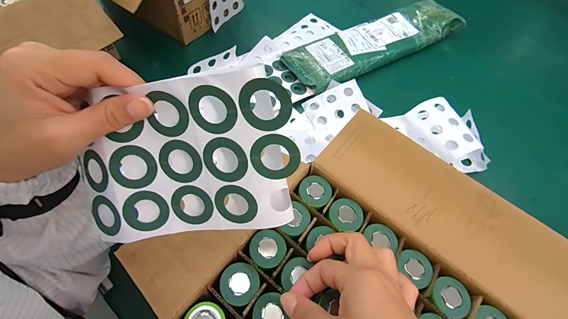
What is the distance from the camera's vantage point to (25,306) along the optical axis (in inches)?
9.29

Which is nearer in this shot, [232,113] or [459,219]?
[232,113]

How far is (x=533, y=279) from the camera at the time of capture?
0.24 metres

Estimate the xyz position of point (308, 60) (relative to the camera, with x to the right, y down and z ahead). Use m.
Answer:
(0.049, -0.197, 0.550)

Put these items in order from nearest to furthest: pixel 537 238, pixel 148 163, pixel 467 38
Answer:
pixel 148 163
pixel 537 238
pixel 467 38

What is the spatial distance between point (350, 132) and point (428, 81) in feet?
1.23

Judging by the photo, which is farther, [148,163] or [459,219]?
[459,219]

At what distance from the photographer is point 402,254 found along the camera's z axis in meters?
0.26

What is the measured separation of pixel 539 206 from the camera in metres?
0.44

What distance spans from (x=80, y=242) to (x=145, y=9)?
418mm

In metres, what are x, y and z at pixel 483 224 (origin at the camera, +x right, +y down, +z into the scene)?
(0.187, 0.061, 0.264)

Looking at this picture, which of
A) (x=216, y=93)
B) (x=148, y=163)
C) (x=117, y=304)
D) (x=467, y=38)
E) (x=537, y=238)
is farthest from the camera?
(x=467, y=38)

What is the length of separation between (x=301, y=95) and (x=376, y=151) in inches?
10.40

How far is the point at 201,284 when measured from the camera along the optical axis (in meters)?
0.22

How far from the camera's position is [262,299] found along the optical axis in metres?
0.22

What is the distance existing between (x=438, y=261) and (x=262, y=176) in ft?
0.61

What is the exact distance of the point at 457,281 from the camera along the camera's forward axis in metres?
0.25

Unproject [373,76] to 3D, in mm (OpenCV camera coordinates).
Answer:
(181, -170, 564)

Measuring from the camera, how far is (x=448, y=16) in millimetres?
614

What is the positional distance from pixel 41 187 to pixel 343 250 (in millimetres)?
236

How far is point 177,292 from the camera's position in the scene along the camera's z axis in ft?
0.72

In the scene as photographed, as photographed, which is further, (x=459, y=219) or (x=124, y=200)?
(x=459, y=219)

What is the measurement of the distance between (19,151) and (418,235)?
0.30 metres
